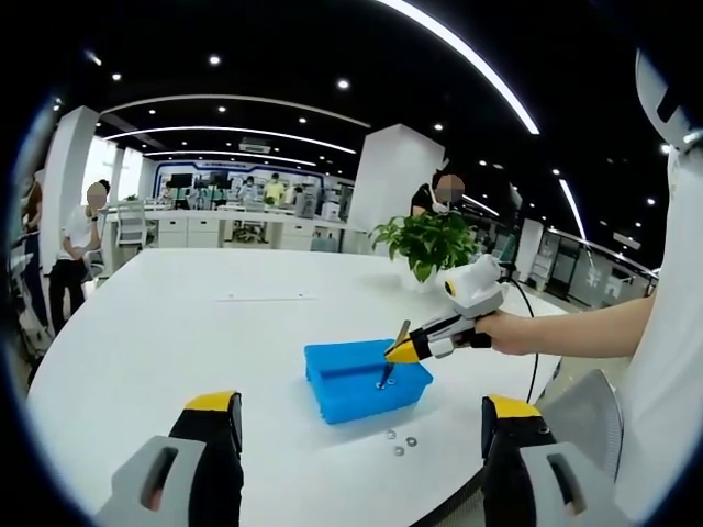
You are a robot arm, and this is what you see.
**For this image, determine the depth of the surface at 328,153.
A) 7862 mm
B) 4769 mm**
B

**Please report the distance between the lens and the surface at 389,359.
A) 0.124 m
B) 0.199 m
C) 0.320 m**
C

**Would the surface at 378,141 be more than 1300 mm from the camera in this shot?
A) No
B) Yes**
B

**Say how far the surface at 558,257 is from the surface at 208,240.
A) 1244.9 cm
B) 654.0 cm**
B

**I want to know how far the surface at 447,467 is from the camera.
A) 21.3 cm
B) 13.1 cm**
A

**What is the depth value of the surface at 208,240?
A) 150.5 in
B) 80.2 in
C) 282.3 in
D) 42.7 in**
B

